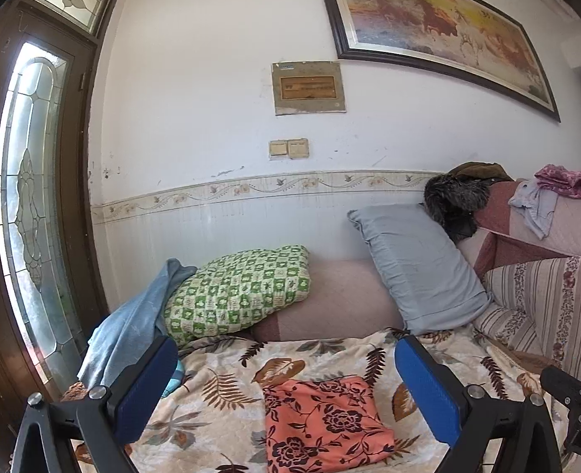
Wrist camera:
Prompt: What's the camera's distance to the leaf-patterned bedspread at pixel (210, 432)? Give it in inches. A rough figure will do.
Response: 16 inches

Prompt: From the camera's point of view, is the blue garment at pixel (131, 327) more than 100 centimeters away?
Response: No

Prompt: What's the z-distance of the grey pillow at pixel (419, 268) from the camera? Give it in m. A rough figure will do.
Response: 0.81 meters

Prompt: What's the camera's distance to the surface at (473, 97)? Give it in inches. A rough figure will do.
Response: 41 inches

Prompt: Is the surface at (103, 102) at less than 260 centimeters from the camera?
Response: Yes

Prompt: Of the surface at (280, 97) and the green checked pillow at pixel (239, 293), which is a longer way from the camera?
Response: The surface at (280, 97)

